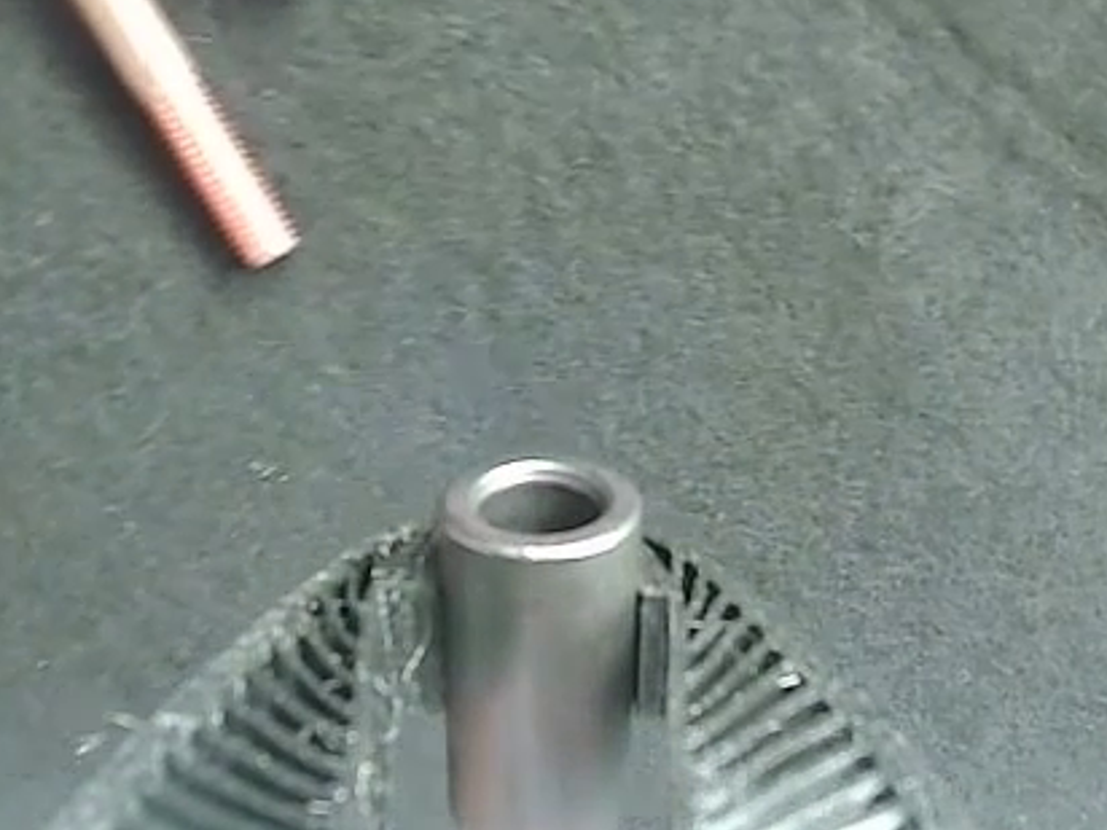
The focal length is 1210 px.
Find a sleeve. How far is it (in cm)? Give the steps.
Pixel: (527, 694)
Edge pixels: (439, 660), (635, 660)
Size in pixels = 635 - 439 = 196 px
Real size: about 2.0 cm
Depth = focal length * real size / size in pixels = 1210 * 2.0 / 196 = 12.3 cm
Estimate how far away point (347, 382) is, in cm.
19.3
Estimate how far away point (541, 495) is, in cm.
12.7
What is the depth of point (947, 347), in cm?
21.2
